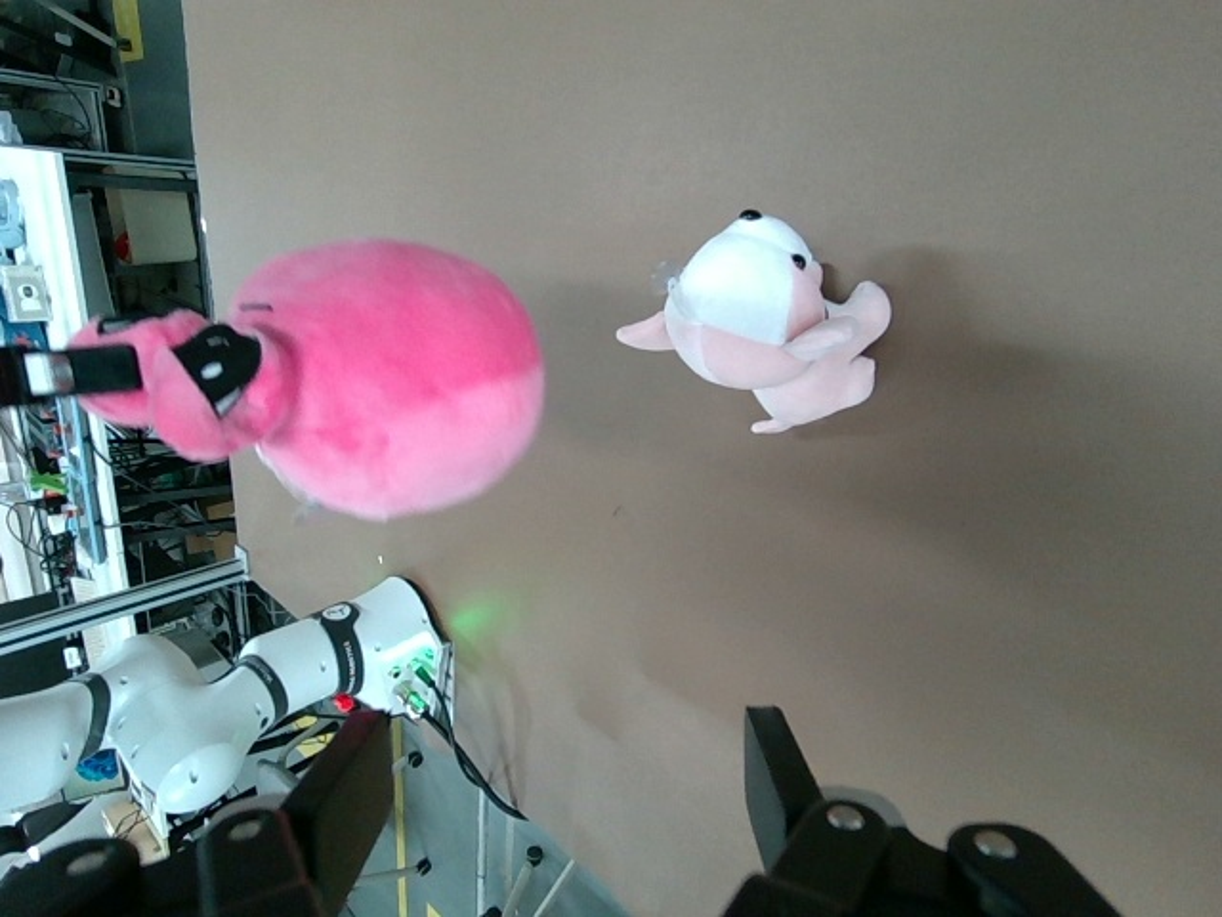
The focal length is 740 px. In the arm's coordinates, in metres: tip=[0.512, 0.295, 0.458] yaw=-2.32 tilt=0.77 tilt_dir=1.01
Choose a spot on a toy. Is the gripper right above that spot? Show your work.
Toy: at (749, 319)
Spot straight below the gripper: (1065, 425)
Error right in the picture ~ -0.150 m
Error up in the picture ~ 0.071 m
Picture right, in the arm's axes = (cos(yaw), sin(yaw)) = (cos(-2.32), sin(-2.32)) = (-0.681, -0.732)
Picture up, in the arm's axes = (-sin(yaw), cos(yaw)) = (0.732, -0.681)
Move = error right * picture right + error up * picture up = -0.150 * (-0.681, -0.732) + 0.071 * (0.732, -0.681) = (0.154, 0.061) m
New position = tip + move = (0.512, 0.295) + (0.154, 0.061) = (0.666, 0.356) m
Distance to move = sqrt(0.154**2 + 0.061**2) = 0.166 m
Lined up (within 0.02 m)? 0.166 >= 0.02, so no
